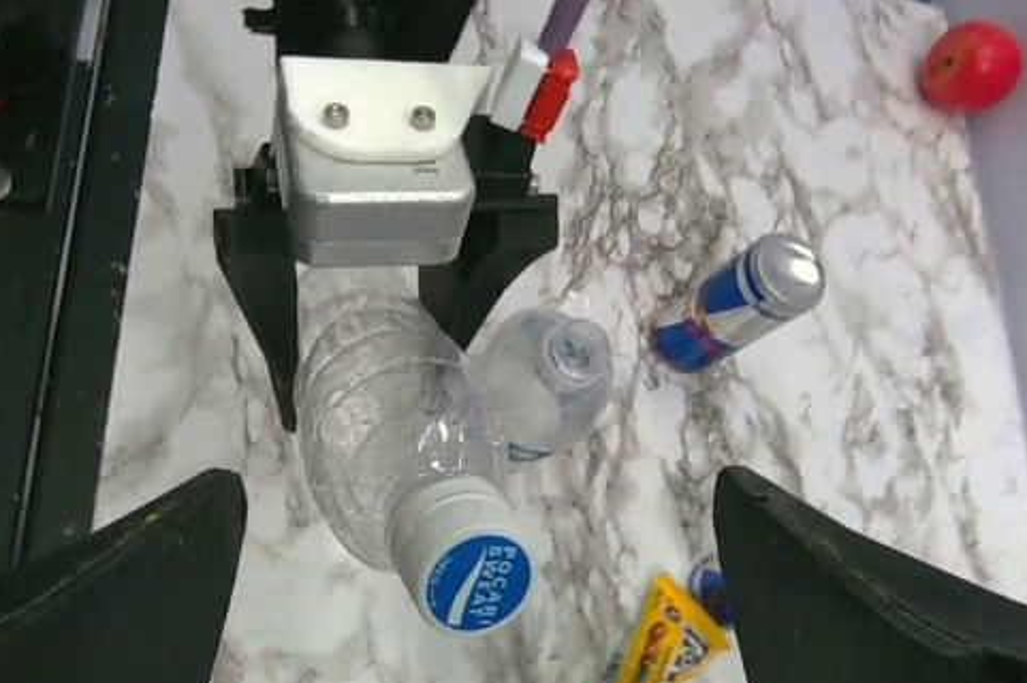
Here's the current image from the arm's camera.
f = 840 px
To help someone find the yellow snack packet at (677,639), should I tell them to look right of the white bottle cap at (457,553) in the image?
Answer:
yes
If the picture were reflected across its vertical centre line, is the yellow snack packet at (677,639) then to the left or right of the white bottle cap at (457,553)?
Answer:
left
